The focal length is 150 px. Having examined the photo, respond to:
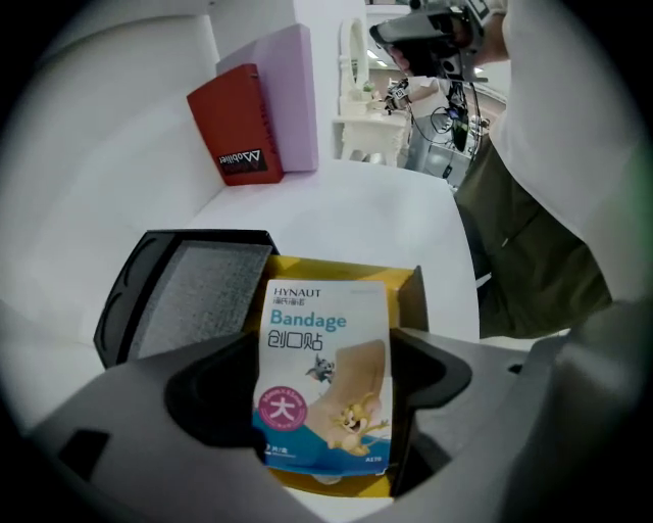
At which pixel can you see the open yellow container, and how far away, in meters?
(402,287), 0.157 meters

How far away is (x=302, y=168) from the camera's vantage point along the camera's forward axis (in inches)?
12.91

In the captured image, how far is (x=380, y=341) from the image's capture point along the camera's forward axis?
91mm

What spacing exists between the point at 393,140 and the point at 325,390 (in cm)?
121.3

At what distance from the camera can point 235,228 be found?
254 mm

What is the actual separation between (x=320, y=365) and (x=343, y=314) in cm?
3.5

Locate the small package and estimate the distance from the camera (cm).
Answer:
[328, 378], 7.9 cm

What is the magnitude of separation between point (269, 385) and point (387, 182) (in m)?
0.372

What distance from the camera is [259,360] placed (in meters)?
0.085

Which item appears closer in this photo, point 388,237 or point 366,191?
point 388,237

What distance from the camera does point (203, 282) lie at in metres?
0.125

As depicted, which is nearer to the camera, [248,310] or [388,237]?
[248,310]

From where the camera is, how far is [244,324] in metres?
0.107

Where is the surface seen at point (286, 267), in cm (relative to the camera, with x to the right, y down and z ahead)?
(-4.2, 0.9, 15.7)

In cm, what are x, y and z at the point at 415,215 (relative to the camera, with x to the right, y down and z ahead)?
(15.6, -7.6, 24.1)

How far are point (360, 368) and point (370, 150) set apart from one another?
3.966 ft

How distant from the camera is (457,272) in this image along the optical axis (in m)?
0.176

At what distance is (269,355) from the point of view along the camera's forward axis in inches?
3.38

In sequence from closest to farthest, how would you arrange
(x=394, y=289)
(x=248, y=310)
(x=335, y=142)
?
(x=248, y=310) → (x=394, y=289) → (x=335, y=142)
